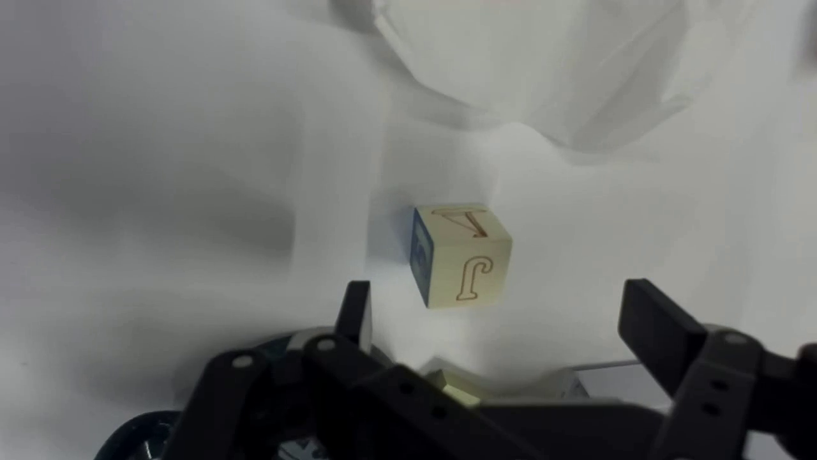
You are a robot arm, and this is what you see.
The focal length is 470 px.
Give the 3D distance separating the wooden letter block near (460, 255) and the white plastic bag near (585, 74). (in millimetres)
79
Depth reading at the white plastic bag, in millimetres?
168
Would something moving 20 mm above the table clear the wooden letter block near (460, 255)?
No
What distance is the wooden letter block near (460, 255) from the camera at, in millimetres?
167
